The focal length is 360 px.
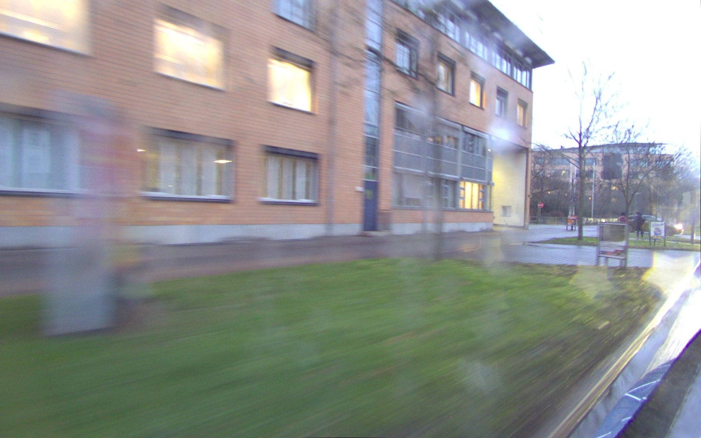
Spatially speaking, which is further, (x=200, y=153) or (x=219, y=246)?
(x=200, y=153)

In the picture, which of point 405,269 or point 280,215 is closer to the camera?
point 405,269

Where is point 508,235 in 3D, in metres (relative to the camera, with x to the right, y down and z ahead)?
(8.83, 1.11, 19.74)

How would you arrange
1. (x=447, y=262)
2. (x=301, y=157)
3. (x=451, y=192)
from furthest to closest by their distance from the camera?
(x=451, y=192)
(x=301, y=157)
(x=447, y=262)

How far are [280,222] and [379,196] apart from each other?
575 cm

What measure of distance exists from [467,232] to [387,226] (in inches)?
241

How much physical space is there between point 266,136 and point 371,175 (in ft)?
19.5

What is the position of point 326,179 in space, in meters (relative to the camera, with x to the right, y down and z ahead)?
(-0.80, -1.41, 15.14)

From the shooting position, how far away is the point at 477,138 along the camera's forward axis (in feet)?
78.2

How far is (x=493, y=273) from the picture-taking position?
7979 mm

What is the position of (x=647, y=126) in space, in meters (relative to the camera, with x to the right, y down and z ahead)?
(14.60, -4.11, 17.55)

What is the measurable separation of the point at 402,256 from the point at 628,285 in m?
4.74

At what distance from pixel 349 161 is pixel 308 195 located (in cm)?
229

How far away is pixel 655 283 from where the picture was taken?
292 inches

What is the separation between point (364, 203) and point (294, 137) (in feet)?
15.5

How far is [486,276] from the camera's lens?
25.1 ft

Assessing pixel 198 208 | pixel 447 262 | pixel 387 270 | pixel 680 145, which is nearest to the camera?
pixel 387 270

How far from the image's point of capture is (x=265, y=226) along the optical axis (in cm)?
1321

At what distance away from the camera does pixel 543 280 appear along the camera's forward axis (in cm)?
752

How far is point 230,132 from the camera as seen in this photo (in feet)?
40.1

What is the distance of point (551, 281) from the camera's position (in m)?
7.42

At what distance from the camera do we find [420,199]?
19.8 m

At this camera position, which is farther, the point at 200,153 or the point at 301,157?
the point at 301,157
